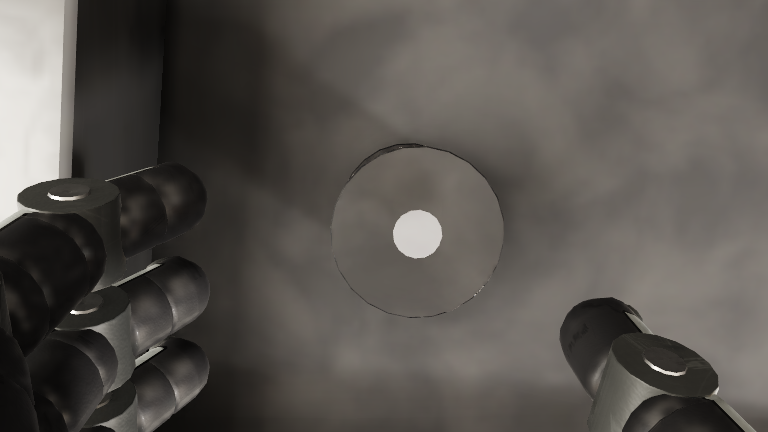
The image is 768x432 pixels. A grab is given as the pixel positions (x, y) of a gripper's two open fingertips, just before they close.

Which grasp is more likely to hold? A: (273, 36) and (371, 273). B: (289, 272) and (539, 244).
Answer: B

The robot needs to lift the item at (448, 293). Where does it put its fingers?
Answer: [[313, 259], [511, 179]]

